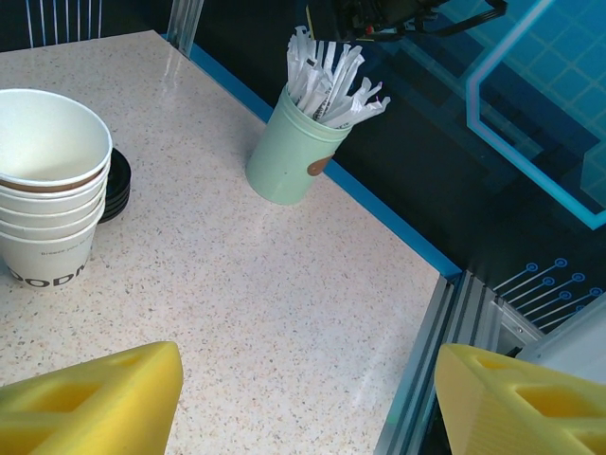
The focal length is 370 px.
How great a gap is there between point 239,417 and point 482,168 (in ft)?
1.67

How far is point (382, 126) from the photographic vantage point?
0.64 m

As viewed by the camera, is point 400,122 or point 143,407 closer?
point 143,407

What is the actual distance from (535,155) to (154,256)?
1.810 feet

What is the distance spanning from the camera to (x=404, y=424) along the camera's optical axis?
447mm

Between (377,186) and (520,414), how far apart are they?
664 millimetres

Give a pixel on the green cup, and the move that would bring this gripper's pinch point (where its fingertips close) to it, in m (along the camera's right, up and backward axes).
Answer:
(283, 156), offset (-0.028, 0.131, -0.416)

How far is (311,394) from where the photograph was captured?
0.42m

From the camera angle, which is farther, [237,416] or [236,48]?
[236,48]

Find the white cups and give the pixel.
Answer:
[46,180]

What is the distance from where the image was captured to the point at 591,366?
0.31m

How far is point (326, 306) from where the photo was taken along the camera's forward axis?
49.8 cm

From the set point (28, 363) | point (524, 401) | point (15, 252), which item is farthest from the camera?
point (28, 363)

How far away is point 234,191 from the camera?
545mm

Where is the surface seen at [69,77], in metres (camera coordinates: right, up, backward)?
(-0.341, 0.218, -0.532)

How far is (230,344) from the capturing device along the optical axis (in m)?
0.41

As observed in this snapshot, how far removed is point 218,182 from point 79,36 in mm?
333

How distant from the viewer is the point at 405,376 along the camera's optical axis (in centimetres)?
48.9

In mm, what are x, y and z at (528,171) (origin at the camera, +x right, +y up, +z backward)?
(346, 86, -560)
